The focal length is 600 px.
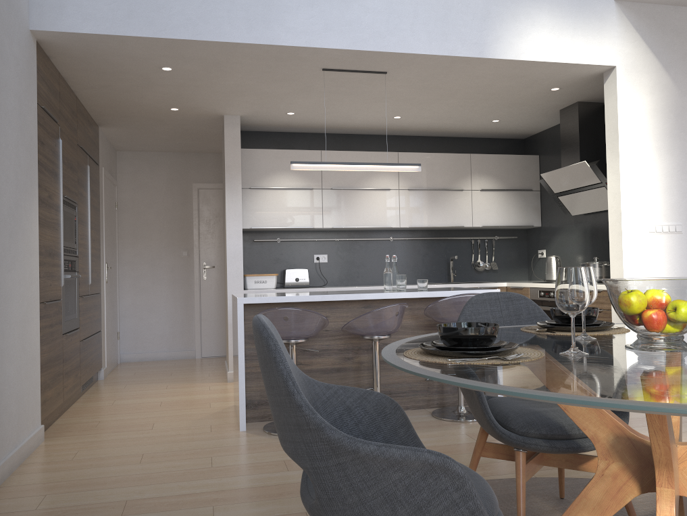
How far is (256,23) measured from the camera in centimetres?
391

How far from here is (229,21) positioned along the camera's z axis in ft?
12.7

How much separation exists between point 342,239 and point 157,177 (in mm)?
2495

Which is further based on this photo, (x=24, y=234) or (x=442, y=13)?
(x=442, y=13)

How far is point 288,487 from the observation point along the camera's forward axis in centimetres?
280

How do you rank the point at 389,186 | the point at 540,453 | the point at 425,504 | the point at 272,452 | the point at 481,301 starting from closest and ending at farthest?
the point at 425,504 → the point at 540,453 → the point at 481,301 → the point at 272,452 → the point at 389,186

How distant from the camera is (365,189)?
6228mm

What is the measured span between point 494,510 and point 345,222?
4886mm

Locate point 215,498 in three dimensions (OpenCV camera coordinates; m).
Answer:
(-0.57, 1.07, 2.67)

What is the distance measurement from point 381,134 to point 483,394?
4.81m

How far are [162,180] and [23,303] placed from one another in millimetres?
4024

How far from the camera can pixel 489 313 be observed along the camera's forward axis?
2554mm

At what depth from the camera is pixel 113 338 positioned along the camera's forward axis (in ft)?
21.7

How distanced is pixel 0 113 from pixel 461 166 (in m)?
4.55

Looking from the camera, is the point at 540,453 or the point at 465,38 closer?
the point at 540,453

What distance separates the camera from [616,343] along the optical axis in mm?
1707

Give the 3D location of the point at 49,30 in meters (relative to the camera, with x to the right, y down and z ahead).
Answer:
(-1.78, -1.38, 3.63)

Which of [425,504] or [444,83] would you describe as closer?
[425,504]

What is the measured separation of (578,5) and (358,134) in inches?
105

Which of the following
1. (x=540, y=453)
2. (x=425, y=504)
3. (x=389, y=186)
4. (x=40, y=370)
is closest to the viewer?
(x=425, y=504)

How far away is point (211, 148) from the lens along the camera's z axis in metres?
7.09

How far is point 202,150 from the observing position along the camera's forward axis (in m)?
7.20

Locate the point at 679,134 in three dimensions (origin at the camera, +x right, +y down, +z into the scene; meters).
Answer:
(2.59, -0.95, 4.62)
